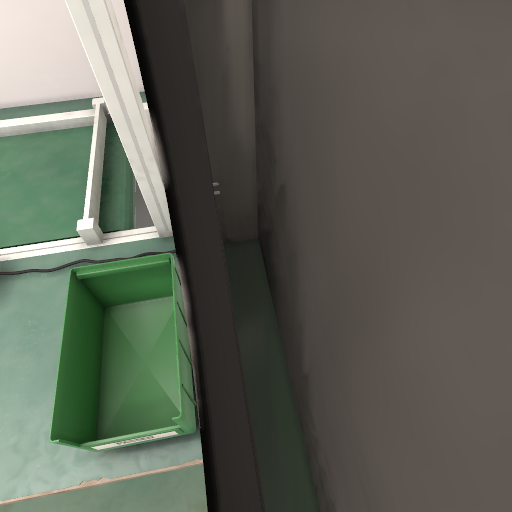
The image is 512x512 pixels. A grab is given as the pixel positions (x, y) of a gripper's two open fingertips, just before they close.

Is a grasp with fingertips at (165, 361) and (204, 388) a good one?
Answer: Yes

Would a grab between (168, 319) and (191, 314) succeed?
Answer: Yes

